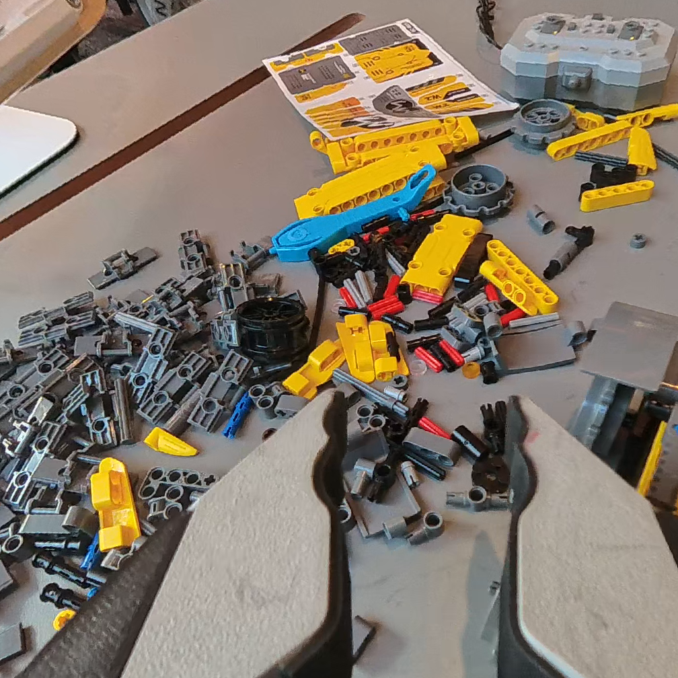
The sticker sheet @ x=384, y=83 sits 0.443 m from the camera.
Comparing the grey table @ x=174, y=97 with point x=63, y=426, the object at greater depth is the grey table @ x=174, y=97.
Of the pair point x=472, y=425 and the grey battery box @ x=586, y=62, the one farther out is the grey battery box @ x=586, y=62.
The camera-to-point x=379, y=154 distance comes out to 0.349 m.
